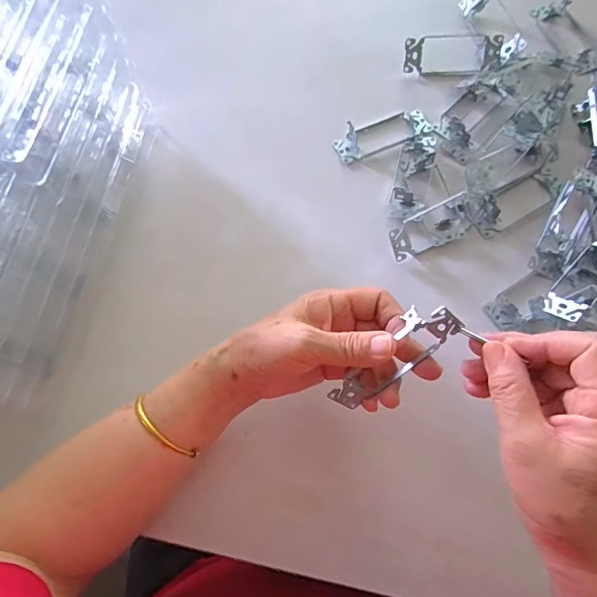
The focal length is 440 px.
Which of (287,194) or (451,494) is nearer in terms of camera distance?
(451,494)

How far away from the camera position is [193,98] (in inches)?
19.00

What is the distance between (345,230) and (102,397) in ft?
0.958

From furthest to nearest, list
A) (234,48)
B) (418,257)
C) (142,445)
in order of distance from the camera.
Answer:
(234,48), (418,257), (142,445)

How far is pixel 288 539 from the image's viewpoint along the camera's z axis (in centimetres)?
35.3

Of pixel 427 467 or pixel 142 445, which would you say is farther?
pixel 427 467

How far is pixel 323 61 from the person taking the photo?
20.16 inches

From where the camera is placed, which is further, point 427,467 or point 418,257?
point 418,257

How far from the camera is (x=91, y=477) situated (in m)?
0.310

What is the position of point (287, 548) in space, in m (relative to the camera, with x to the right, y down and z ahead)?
(-0.009, 0.208, 0.351)

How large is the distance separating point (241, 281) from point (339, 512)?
0.238 metres

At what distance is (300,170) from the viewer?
482mm

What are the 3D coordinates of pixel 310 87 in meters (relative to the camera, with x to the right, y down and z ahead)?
(0.013, -0.234, 0.501)

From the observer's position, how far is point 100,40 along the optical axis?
387 millimetres

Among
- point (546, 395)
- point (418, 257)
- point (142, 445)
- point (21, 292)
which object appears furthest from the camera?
point (418, 257)

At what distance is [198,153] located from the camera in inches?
18.82

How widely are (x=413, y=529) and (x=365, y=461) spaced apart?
64 millimetres

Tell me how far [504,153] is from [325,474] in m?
0.366

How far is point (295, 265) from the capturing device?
45.5 centimetres

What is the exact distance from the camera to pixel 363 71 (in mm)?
514

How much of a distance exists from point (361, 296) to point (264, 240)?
6.63 inches

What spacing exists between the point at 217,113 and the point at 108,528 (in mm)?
414

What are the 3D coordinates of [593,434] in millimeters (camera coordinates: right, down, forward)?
(160, 74, 236)
